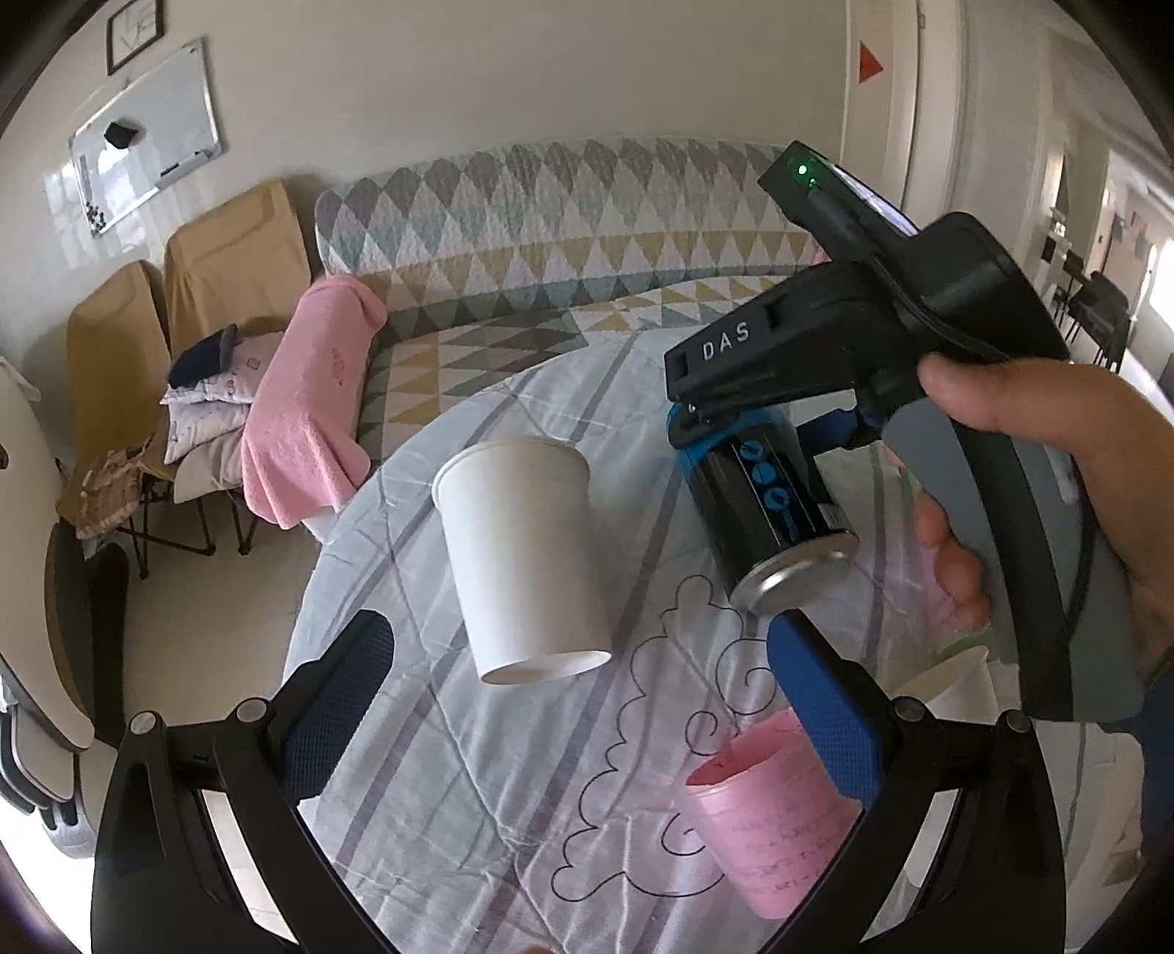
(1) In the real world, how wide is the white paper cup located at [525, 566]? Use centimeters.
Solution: 5.8 cm
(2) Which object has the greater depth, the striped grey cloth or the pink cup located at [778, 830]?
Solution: the striped grey cloth
